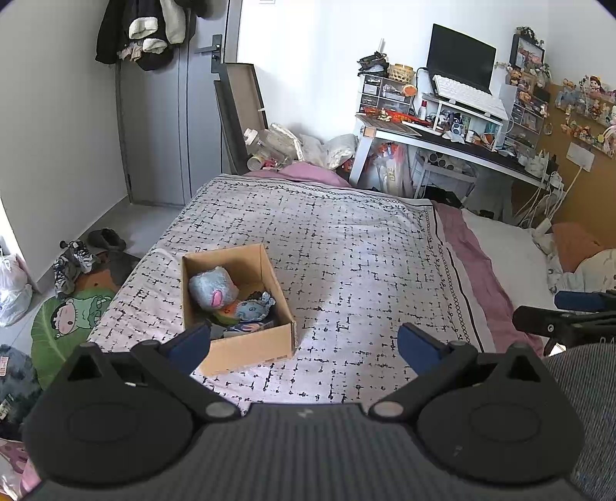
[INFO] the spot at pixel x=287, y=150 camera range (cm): 111.6
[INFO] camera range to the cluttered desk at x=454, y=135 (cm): 95.4
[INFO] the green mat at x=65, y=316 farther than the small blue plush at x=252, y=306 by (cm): 44.4
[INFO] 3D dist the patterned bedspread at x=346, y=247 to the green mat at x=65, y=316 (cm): 120.1
